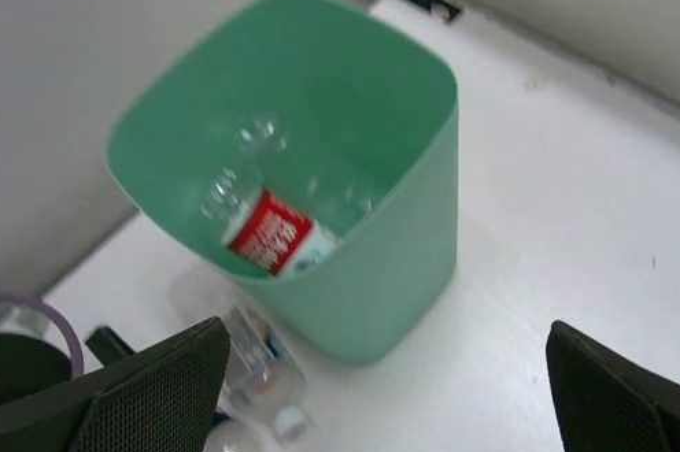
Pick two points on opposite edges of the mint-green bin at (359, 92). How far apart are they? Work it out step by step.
Real span ≈ 24.2 cm
Edge pixels: (228, 275), (408, 38)
Span in the image = √((408 - 228)² + (275 - 38)²) = 298 px
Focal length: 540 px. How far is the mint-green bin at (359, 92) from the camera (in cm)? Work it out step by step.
Depth = focal length · real span / span in the image = 540 · 24.2 / 298 = 43.9 cm
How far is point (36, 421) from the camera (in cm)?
7.9
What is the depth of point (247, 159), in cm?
47.4
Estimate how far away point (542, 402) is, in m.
0.509
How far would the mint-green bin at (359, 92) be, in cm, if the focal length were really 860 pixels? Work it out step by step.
Depth = focal length · real span / span in the image = 860 · 24.2 / 298 = 69.8 cm
